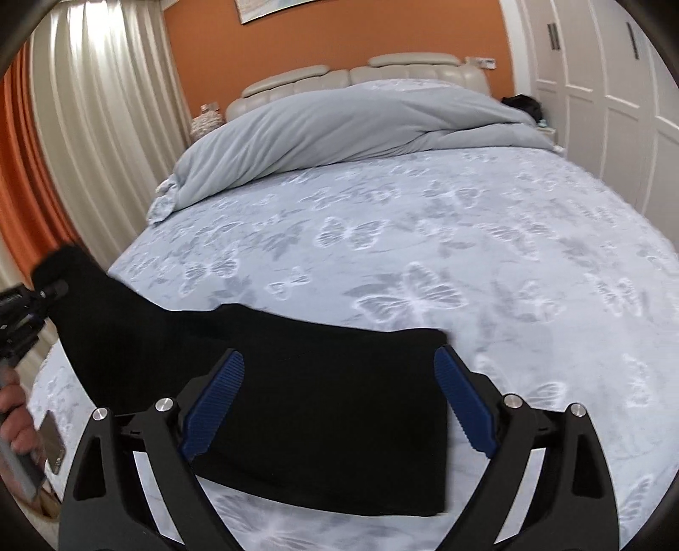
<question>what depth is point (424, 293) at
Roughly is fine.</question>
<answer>32 cm</answer>
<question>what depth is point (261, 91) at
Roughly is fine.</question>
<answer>145 cm</answer>
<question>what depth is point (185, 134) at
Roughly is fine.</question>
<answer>176 cm</answer>
